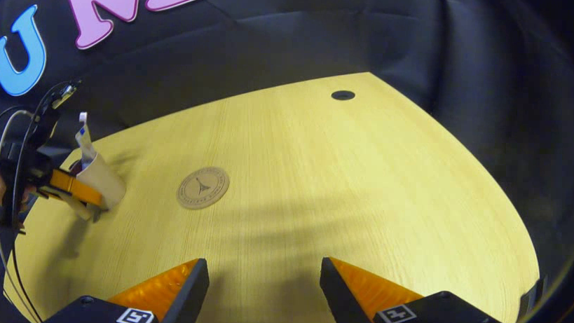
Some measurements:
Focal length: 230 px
How far back from the coaster located at [204, 187] is the spot at [194, 86] along the optical axis? Tell me briefly. Estimated 21.5 cm.
What is the distance between the coaster located at [204, 187] and the cup located at [101, 178], measured point to point? Tell me briefly. Best guess: 20.2 cm.
How far back from the lens is the cup located at [101, 178]? Answer in a sentence. It's 30.0 cm away.
Which is nearer to the camera, would you say: the spot at [354, 280] or the spot at [270, 172]? Tell me briefly. The spot at [354, 280], by the look of it.
How far into the scene is the spot at [421, 160], counting from the camera? Answer in a sentence. The spot at [421, 160] sits about 28.2 cm away.
What's the depth of the spot at [259, 96] in this frame? Tell me briefly. 55.9 cm or so.
